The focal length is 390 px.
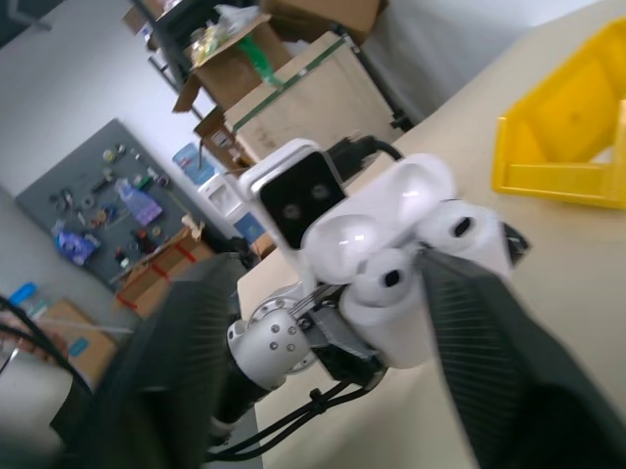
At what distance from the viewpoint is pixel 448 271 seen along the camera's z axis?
0.267ft

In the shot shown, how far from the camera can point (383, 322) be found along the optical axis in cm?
11.8

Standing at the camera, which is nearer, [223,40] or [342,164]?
[342,164]

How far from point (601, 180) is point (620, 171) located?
0.019m

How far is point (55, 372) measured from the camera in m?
0.264

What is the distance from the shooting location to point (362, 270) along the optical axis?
0.118m

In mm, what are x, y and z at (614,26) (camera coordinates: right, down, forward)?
(279, -188, 346)

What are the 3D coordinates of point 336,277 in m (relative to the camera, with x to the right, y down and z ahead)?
(0.010, 0.014, 0.127)

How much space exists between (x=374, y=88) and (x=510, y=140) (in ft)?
2.385

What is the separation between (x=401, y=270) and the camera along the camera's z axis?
11.3 centimetres

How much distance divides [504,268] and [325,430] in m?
0.256

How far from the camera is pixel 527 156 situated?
344 mm

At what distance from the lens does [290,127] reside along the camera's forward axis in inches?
39.20

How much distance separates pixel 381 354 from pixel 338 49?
984 mm

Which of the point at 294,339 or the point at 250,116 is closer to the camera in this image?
the point at 294,339

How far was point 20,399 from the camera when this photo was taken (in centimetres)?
23.8

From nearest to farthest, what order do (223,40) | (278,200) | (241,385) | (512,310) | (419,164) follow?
(512,310), (419,164), (278,200), (241,385), (223,40)

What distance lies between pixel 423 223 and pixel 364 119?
3.130 feet

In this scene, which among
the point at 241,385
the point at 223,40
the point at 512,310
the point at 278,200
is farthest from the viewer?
the point at 223,40

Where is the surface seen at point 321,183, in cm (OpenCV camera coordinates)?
(0.7, -2.6, 20.0)

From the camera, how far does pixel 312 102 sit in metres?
0.990

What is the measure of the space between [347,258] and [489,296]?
5.6 cm

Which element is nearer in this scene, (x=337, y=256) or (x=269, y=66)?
(x=337, y=256)
